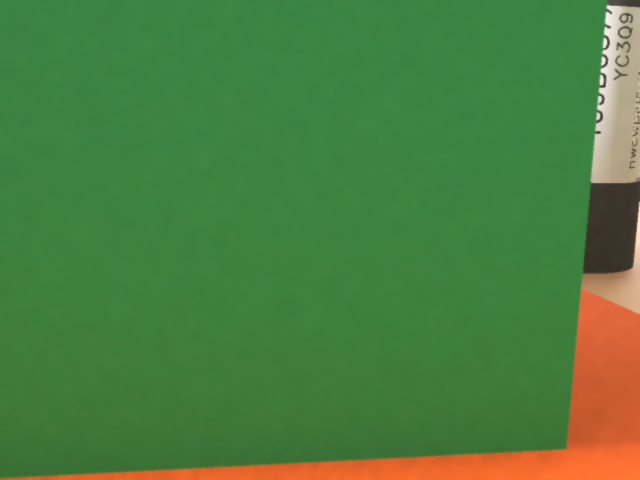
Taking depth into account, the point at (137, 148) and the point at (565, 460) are 0.129 m apart.
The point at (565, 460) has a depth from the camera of 0.296 m.
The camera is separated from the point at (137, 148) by 0.261 m.
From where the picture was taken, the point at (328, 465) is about 0.285 m away.
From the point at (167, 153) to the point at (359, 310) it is 0.059 m.
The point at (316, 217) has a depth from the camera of 0.275 m.
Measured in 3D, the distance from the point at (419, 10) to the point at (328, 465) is 0.108 m.
